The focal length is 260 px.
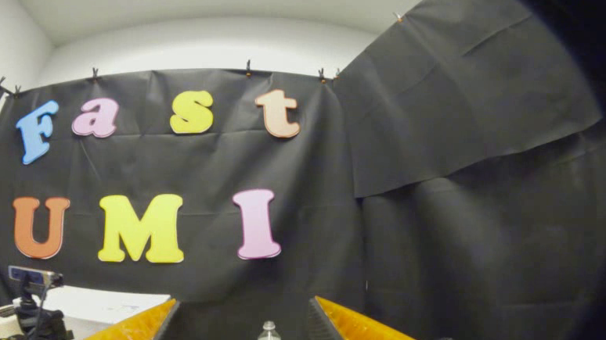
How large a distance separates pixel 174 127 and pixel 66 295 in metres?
0.869

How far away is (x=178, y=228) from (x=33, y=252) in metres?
0.688

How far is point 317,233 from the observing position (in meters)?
0.971

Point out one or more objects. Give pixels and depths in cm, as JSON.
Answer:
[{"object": "microwave", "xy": [108, 305], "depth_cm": 42.5}]

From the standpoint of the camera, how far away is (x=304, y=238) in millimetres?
960

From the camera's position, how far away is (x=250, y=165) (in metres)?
1.008

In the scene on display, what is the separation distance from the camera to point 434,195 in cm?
70.0

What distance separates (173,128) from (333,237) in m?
0.846

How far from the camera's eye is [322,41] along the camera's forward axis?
1.888m

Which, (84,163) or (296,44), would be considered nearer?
(84,163)

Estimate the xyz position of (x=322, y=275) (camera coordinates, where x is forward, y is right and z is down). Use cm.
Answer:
(90.5, 9.5, 46.0)

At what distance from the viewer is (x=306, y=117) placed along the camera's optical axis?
1.171m

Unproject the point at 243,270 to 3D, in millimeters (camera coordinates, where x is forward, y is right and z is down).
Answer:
(828, -207, 415)

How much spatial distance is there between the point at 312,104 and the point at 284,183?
499mm

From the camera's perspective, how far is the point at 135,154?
863mm

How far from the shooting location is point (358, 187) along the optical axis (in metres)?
1.051

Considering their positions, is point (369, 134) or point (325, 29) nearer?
point (369, 134)

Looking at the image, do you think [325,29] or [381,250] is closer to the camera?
[381,250]
